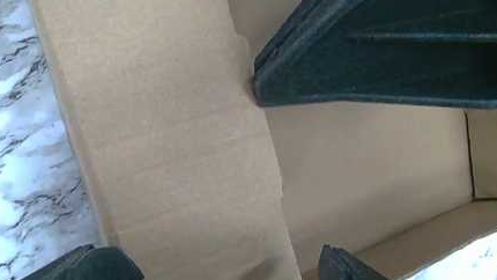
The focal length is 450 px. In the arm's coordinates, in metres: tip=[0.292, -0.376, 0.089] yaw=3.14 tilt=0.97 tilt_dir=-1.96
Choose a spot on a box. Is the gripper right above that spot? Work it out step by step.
Box: at (141, 6)
Spot straight below the gripper: (202, 255)
Error right in the picture ≈ -0.022 m
Error up in the picture ≈ 0.079 m
Picture right, in the arm's axes = (cos(yaw), sin(yaw)) = (cos(3.14), sin(3.14)) = (-1.000, 0.002)
Picture up, in the arm's axes = (-sin(yaw), cos(yaw)) = (-0.002, -1.000)
Move = error right · picture right + error up · picture up = -0.022 · (-1.000, 0.002) + 0.079 · (-0.002, -1.000) = (0.022, -0.079) m
Target = tip + move = (0.292, -0.376) + (0.022, -0.079) = (0.314, -0.455) m
Distance to move = √(0.022² + (-0.079)²) = 0.082 m
Lined up (within 0.02 m)? 0.082 ≥ 0.02, so no
